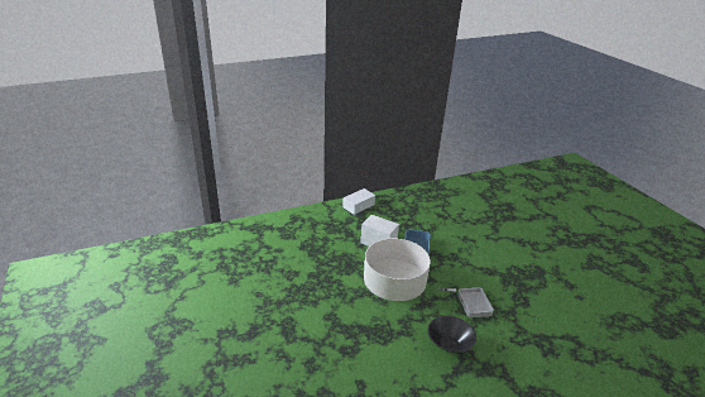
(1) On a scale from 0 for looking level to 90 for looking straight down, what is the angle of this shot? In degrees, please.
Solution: 32
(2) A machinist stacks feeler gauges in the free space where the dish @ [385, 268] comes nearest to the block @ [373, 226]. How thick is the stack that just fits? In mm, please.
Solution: 22
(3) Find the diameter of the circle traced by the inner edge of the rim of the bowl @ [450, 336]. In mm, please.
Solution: 81
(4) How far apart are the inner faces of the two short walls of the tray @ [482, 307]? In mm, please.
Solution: 64
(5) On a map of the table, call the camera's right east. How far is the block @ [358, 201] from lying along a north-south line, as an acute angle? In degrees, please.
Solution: 46
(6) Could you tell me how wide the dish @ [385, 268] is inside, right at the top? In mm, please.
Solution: 132
